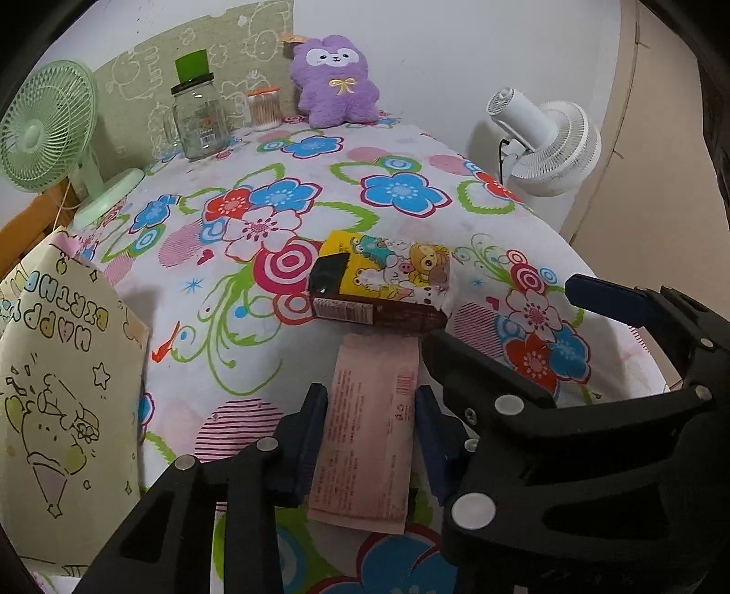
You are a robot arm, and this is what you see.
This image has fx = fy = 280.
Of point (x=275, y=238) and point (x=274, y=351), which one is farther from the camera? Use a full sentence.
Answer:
Comparing how far point (x=274, y=351) and point (x=275, y=238) are from the camera, the farther is point (x=275, y=238).
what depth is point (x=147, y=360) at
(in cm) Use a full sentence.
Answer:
In this image, the depth of point (x=147, y=360) is roughly 13.5 cm.
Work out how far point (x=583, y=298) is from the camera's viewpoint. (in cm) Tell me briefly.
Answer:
The camera depth at point (x=583, y=298) is 12.4 cm.
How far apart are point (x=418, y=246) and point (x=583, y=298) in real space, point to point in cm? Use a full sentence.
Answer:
The vector from point (x=418, y=246) to point (x=583, y=298) has a length of 10.1 cm.
